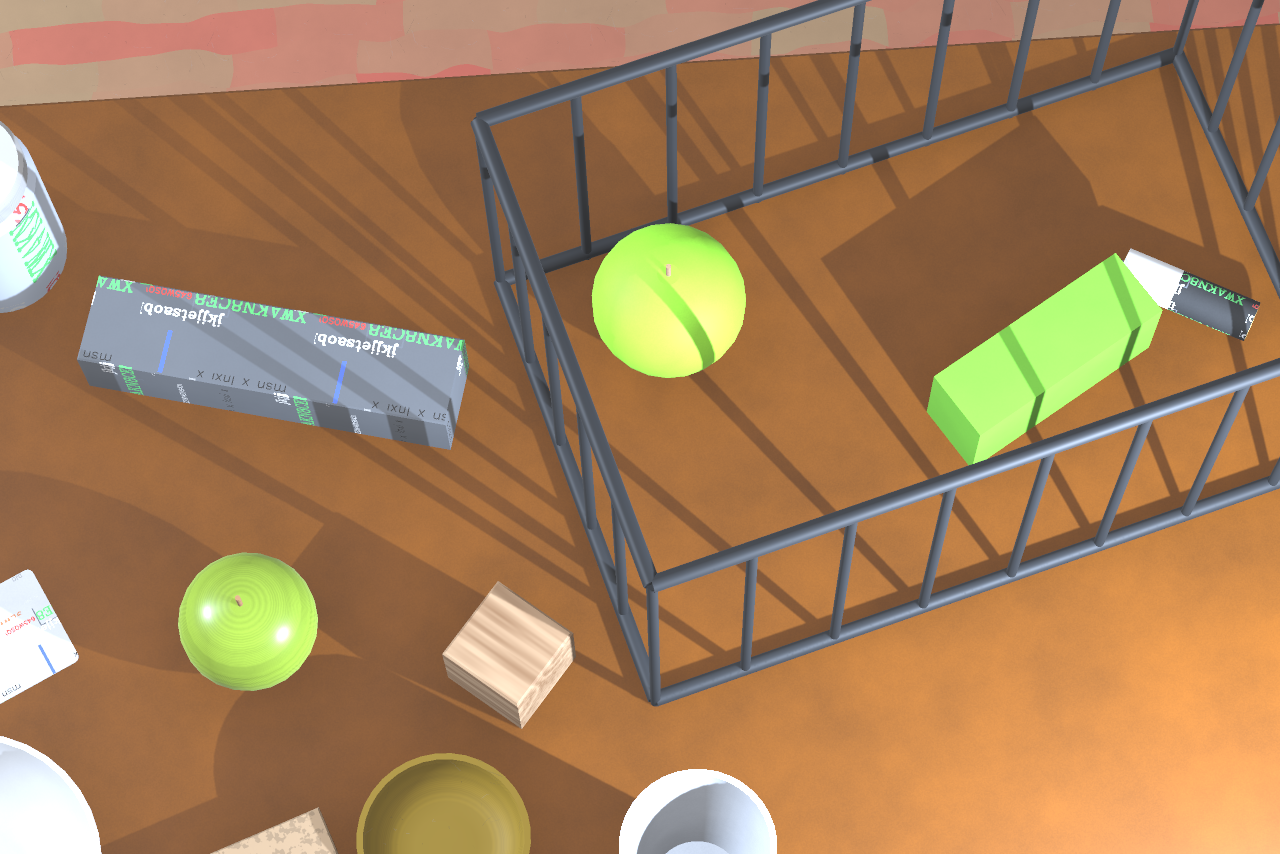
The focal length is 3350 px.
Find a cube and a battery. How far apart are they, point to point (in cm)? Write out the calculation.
Cube: pixel (509, 654), depth ≈ 157.9 cm
Battery: pixel (1193, 295), depth ≈ 166.0 cm
Gap in the image plane ≈ 37.8 cm
Depth gap = 166.0 - 157.9 = 8.1 cm
Distance = √(gap in the image plane² + depth gap²) = √(37.8² + 8.1²) = 38.7 cm
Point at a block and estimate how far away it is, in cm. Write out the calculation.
Pixel: (1043, 360)
Edge pixels: (941, 430), (1145, 290)
Size in the image = √((1145 - 941)² + (430 - 290)²) = 247 px
Actual size ≈ 12.1 cm
Distance from the camera = focal length × actual size / size in the image = 3350 × 12.1 / 247 = 164.1 cm
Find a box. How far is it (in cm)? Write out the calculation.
Pixel: (274, 362)
Edge pixels: (85, 328), (462, 395)
Size in the image = √((462 - 85)² + (395 - 328)²) = 383 px
Actual size ≈ 18.8 cm
Distance from the camera = focal length × actual size / size in the image = 3350 × 18.8 / 383 = 164.4 cm
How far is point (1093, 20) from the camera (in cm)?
274.8
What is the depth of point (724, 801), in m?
1.531
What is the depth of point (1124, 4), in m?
2.753
